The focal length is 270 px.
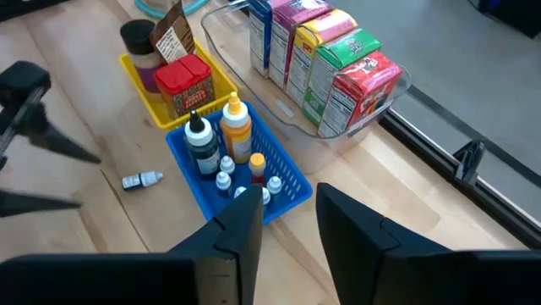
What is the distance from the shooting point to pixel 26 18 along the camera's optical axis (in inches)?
20.01

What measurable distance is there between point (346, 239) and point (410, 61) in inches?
83.43

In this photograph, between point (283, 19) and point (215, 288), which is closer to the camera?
point (215, 288)

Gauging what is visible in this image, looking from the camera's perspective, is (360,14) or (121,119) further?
(360,14)

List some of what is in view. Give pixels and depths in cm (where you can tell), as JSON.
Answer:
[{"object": "clear bin", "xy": [373, 118]}, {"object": "brown packet", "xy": [173, 38], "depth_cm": 35.9}, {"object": "cartons", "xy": [325, 59], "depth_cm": 31.5}, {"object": "yellow tray", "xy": [144, 94]}]

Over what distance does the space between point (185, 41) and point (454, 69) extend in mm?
2045

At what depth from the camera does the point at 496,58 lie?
1918 millimetres

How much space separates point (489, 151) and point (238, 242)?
1904mm

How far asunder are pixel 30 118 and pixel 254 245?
0.283 metres

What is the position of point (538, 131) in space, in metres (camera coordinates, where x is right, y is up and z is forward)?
(1.583, 0.119, 1.596)

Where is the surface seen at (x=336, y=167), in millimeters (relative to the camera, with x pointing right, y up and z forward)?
(94, -21, 381)

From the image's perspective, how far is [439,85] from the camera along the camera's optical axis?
1.750 m

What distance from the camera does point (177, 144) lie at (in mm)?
332

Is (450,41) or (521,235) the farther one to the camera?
(450,41)

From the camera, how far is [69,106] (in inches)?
16.13

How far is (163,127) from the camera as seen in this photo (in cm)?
33.0

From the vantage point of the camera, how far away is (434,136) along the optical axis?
60.65 inches

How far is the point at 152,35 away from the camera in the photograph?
327mm
